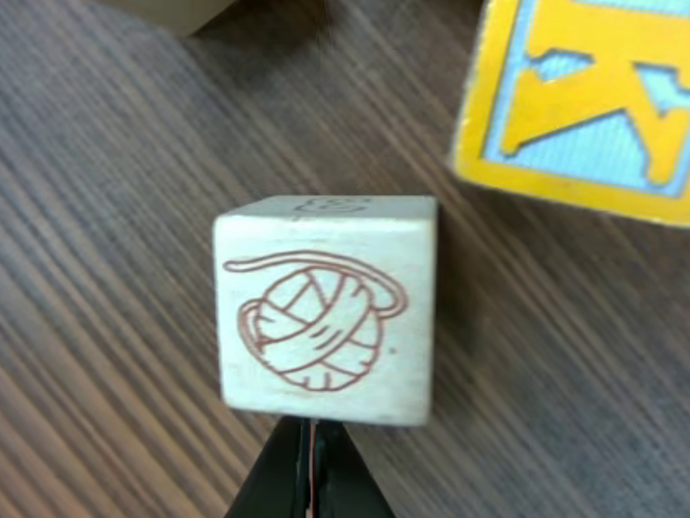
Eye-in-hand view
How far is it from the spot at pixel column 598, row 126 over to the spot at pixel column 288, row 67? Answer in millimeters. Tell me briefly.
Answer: Approximately 55 mm.
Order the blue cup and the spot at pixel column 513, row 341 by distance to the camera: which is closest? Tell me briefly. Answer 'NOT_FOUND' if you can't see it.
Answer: NOT_FOUND
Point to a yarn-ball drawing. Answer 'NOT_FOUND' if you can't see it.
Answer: column 324, row 311
